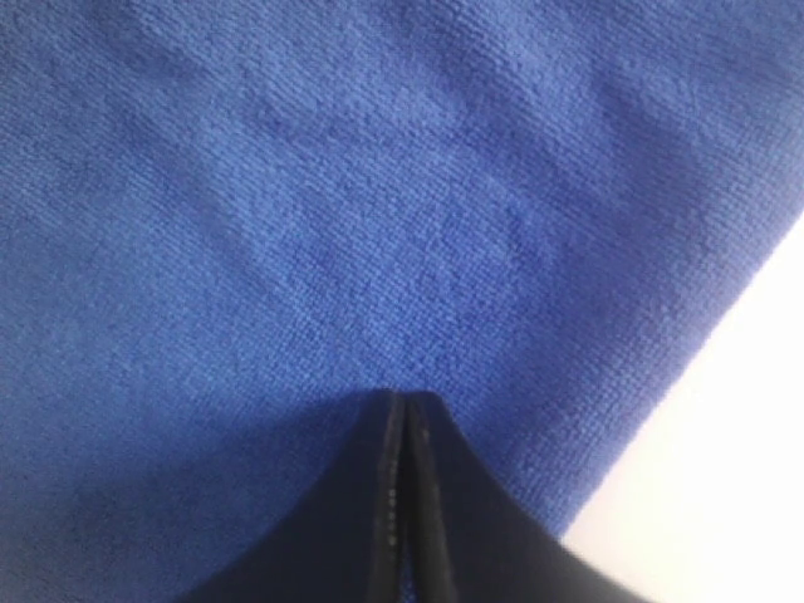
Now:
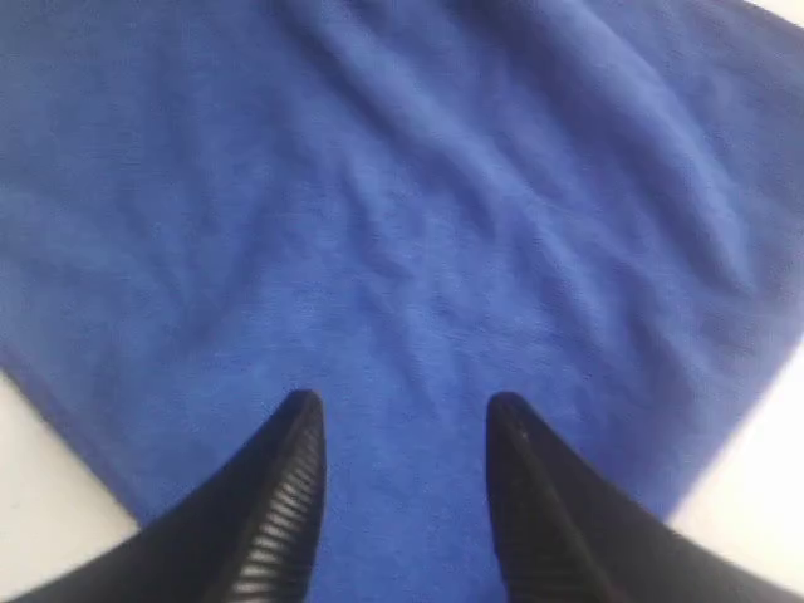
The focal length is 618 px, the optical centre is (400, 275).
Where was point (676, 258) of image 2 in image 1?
out of view
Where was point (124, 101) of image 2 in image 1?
out of view
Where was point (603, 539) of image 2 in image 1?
on the gripper
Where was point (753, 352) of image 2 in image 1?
out of view
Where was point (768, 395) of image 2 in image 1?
out of view
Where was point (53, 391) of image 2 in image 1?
out of view
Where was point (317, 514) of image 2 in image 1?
on the gripper
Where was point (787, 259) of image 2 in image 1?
out of view
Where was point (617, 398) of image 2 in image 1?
[581, 219]
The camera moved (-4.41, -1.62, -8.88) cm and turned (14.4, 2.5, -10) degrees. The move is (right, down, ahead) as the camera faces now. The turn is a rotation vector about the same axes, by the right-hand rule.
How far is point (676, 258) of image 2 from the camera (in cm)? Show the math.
Match in image 1: out of view, so can't triangulate
Estimated depth ≈ 21.9 cm
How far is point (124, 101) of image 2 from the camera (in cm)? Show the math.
Match in image 1: out of view, so can't triangulate
Estimated depth ≈ 23.0 cm
